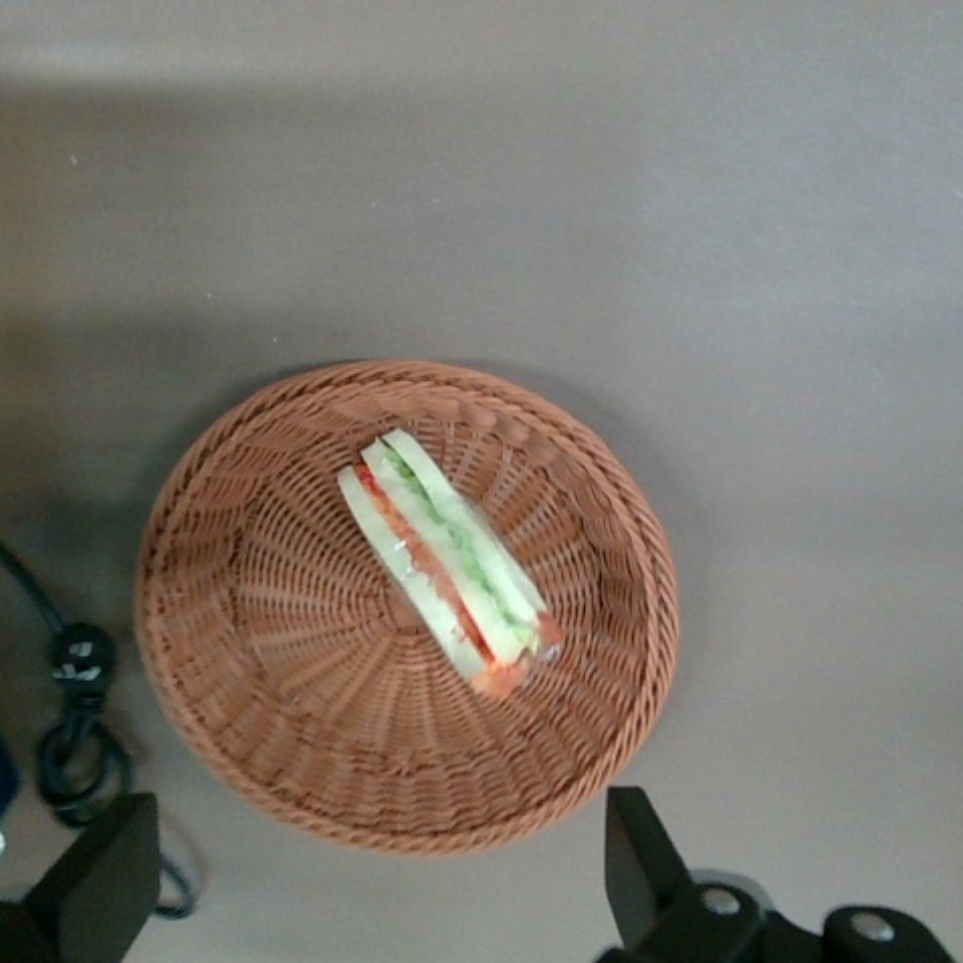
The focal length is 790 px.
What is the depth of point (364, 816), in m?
0.463
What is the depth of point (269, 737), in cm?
47.1
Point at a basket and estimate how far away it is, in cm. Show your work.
Location: (247, 604)
Edges: (136, 607), (677, 607)
Apparent size = 677 - 136 = 541 px
Real size ≈ 29.0 cm
Distance from the camera = focal length × real size / apparent size = 790 × 29.0 / 541 = 42.3 cm
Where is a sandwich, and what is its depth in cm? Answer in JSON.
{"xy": [447, 564], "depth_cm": 36.9}
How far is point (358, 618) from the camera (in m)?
0.461
